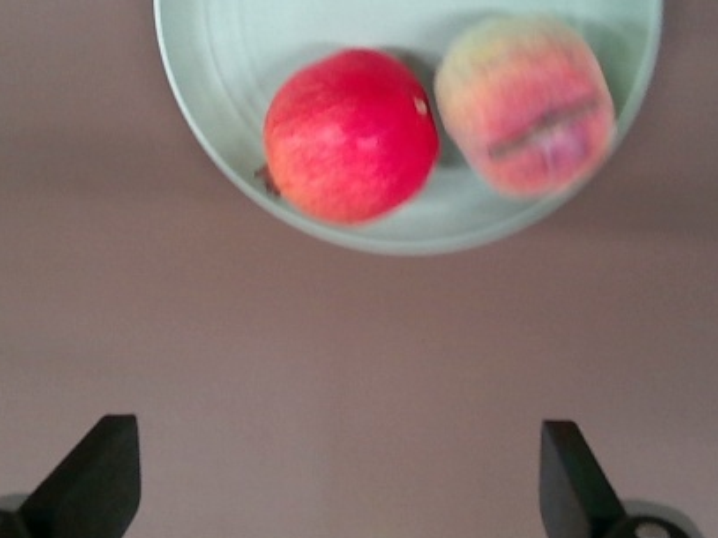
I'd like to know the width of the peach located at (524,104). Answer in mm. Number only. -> 68
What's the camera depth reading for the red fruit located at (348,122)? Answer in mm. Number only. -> 285
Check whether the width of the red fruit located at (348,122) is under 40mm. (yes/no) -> no
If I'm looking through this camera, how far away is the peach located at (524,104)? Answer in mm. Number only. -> 278
